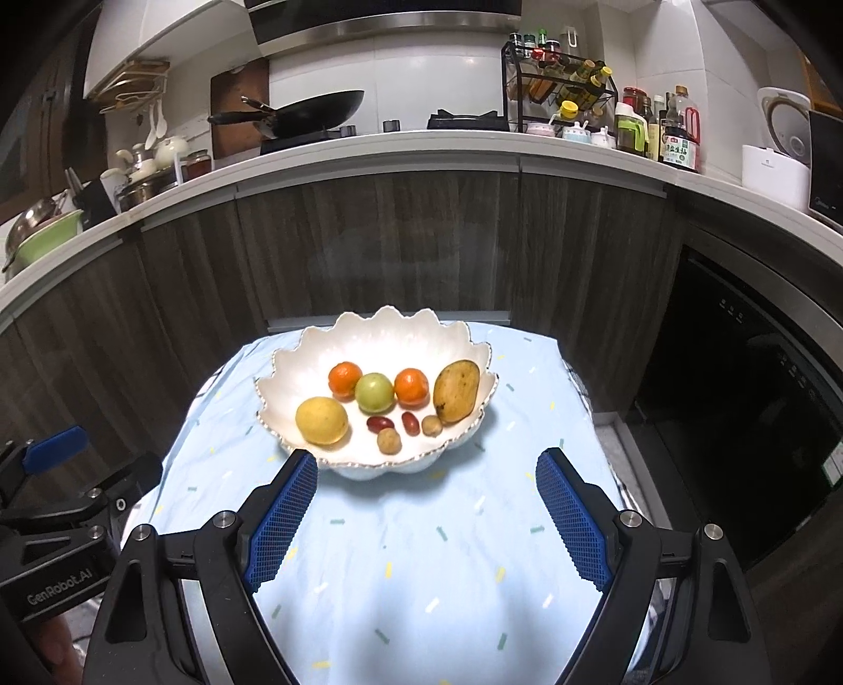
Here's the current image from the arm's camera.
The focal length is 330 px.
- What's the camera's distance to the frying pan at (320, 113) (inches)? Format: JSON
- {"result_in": 24.2}
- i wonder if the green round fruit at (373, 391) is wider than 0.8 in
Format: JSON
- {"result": true}
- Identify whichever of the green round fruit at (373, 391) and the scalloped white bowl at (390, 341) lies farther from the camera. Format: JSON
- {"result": "scalloped white bowl"}
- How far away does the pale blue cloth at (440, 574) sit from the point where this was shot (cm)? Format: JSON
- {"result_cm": 23.3}
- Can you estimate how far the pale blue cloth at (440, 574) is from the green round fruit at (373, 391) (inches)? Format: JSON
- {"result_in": 8.5}
